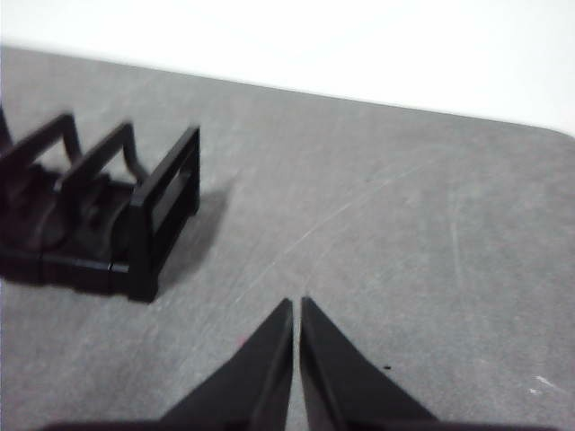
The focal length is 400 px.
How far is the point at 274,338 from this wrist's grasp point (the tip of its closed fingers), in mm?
30

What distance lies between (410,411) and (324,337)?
1.16 inches

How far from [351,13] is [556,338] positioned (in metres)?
0.53

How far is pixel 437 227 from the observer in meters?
0.39

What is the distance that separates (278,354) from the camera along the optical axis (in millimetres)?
87

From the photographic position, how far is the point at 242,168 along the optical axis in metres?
0.44

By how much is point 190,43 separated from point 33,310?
0.54m

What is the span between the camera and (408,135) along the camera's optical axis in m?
0.59

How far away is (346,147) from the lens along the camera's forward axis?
0.53 meters

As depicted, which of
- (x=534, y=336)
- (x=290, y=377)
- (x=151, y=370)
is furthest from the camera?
(x=534, y=336)

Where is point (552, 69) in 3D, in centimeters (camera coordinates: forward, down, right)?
(65.3, -23.3, 41.5)

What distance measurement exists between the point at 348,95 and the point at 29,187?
1.707 ft

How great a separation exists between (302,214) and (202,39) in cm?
43.1

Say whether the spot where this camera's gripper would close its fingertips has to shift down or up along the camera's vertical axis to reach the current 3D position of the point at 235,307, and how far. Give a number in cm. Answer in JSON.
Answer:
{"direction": "down", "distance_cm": 3.5}

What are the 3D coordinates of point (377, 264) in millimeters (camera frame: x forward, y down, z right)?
(335, 42, 69)

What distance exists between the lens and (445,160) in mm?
532

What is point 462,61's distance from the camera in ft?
2.15

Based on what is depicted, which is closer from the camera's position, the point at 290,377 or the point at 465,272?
the point at 290,377

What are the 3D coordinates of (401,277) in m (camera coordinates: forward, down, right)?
(0.326, 0.051, 0.085)

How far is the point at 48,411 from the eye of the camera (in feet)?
0.67

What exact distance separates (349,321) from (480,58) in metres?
0.56

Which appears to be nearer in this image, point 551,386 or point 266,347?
point 266,347

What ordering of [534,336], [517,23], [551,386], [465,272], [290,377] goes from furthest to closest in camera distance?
[517,23]
[465,272]
[534,336]
[551,386]
[290,377]

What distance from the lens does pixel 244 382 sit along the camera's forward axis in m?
0.08

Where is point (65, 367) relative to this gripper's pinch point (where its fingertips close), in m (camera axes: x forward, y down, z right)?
(0.103, 0.056, -0.129)

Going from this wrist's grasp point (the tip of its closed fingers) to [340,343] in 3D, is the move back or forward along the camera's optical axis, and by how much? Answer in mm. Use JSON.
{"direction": "back", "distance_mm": 33}

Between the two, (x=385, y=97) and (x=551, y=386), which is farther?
(x=385, y=97)
